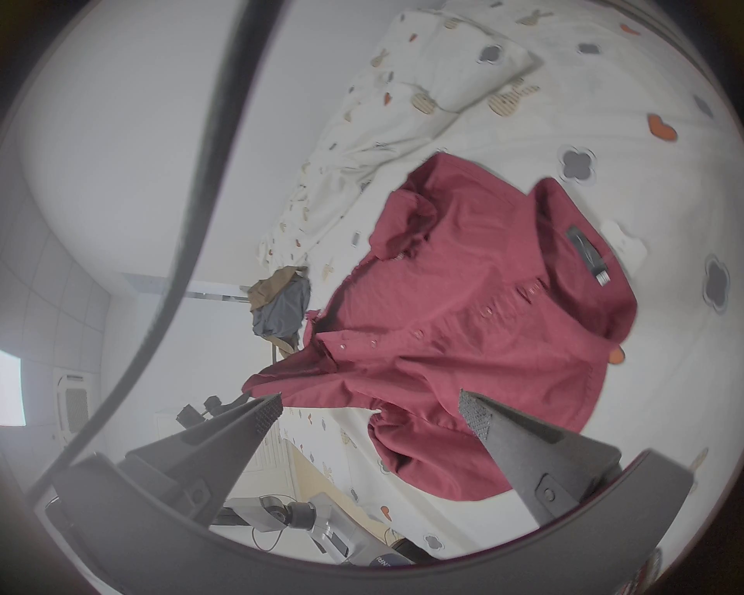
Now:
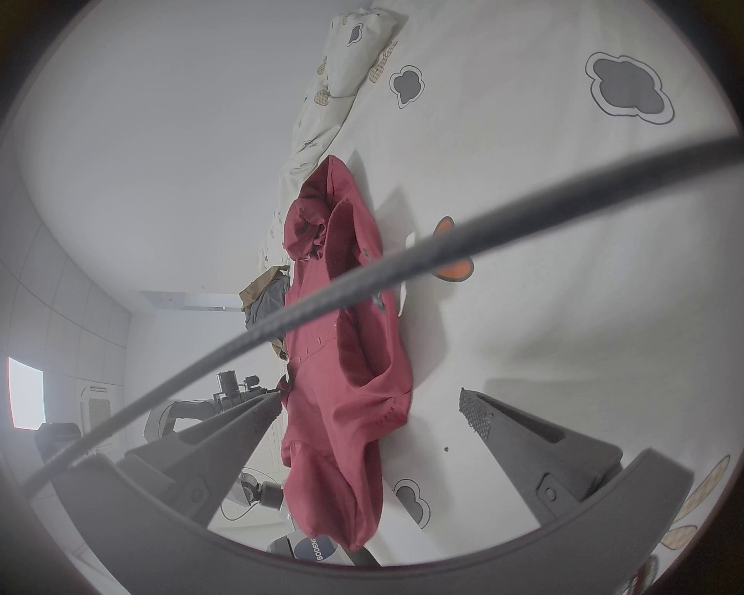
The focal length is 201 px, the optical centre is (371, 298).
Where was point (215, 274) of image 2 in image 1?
[206, 261]
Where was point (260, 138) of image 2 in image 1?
[286, 122]
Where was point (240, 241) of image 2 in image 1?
[241, 229]
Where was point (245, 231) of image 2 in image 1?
[248, 220]
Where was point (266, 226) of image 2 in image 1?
[272, 217]
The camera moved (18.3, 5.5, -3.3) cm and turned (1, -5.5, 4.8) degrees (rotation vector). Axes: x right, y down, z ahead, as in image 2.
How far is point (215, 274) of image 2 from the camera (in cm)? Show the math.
Match in image 1: (206, 261)
Lens distortion: too large to triangulate
Depth by eye ≈ 184.0 cm
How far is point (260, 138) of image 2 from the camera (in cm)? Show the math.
Match in image 1: (286, 122)
Lens distortion: too large to triangulate
Depth by eye ≈ 76.4 cm
